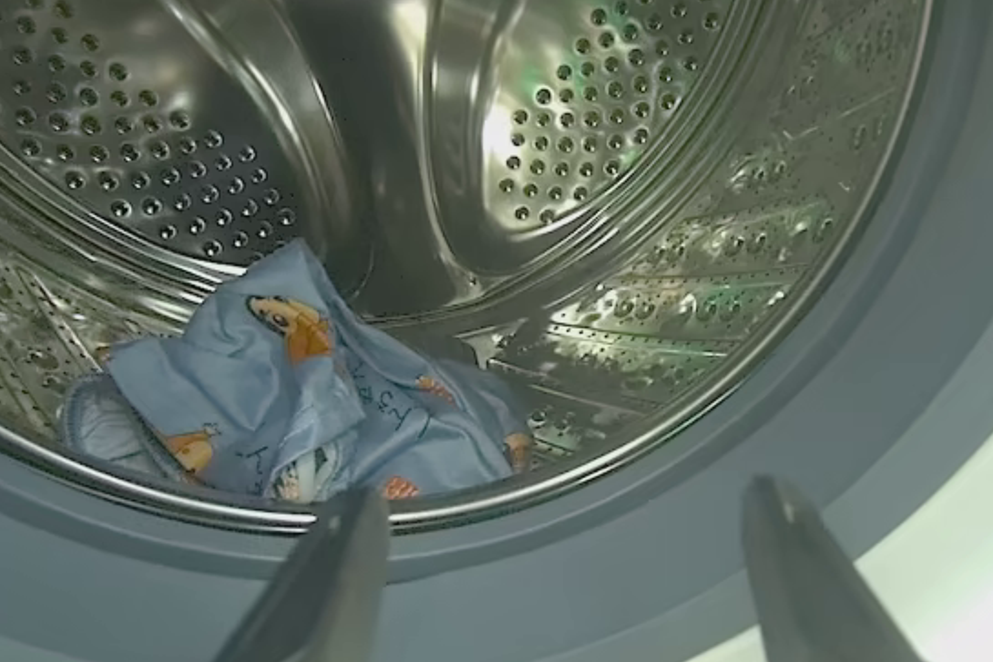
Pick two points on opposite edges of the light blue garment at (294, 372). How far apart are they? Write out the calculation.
Physical size ≈ 16.7 cm
Edge pixels: (114, 347), (513, 404)
Size in the image = √((513 - 114)² + (404 - 347)²) = 403 px
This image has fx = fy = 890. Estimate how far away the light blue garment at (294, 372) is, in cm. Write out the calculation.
Distance from the camera = focal length · physical size / size in the image = 890 · 16.7 / 403 = 36.9 cm
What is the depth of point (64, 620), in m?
0.217
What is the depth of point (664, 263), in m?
0.535
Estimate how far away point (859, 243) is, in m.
0.285
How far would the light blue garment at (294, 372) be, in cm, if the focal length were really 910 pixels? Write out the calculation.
Distance from the camera = focal length · physical size / size in the image = 910 · 16.7 / 403 = 37.7 cm
